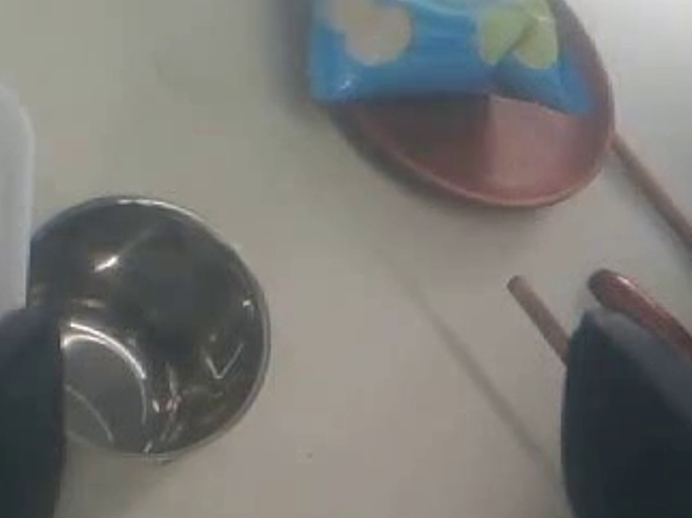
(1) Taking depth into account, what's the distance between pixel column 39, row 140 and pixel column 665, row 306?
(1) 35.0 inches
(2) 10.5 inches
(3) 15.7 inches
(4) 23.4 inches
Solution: 2
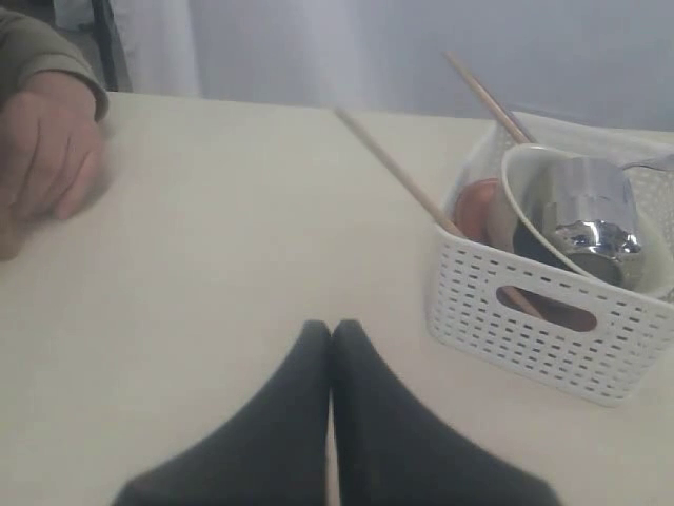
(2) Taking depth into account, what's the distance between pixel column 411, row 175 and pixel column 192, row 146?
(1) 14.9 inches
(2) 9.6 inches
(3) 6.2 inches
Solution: 2
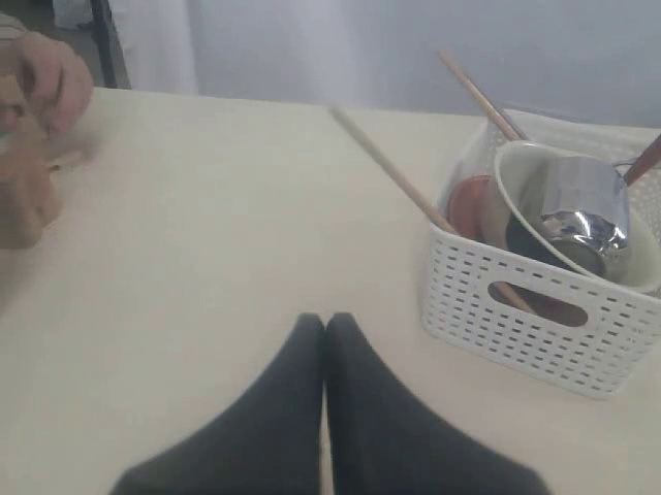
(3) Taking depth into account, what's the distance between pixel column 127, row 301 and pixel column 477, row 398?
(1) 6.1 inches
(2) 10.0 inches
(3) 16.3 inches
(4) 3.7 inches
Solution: 2
